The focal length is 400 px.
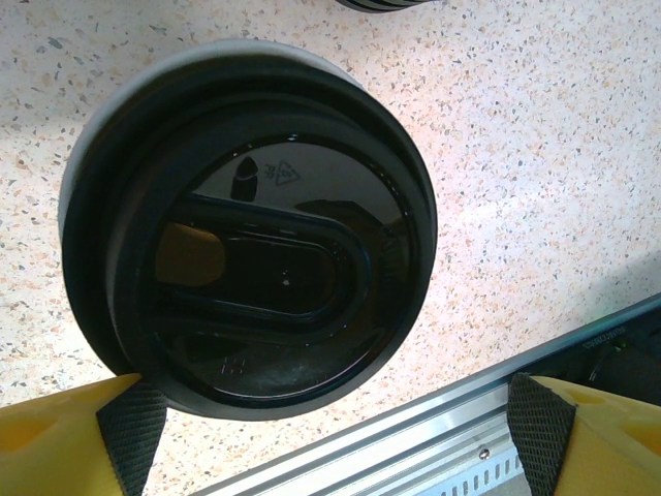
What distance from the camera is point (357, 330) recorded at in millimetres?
105

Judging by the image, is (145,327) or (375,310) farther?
(375,310)

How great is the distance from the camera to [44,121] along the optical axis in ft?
0.549

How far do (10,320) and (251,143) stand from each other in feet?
0.589

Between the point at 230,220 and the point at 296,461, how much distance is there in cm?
24.1

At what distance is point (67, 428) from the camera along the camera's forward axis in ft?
0.213

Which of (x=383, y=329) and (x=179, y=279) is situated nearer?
(x=179, y=279)

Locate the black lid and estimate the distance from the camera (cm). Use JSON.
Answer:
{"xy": [270, 280], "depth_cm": 9.1}

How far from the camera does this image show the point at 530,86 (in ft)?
0.803

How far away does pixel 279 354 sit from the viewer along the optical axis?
0.318ft

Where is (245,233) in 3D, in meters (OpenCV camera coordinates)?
(-0.018, -0.003, 0.085)

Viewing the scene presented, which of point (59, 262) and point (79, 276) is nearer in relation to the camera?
point (79, 276)

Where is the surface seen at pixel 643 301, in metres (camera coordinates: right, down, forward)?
(0.279, 0.048, 0.354)

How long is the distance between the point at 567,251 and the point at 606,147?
0.079 meters

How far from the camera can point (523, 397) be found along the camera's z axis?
87mm

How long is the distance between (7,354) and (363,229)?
0.195 m

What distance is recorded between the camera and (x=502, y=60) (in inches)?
9.16

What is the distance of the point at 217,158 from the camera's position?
0.078 metres
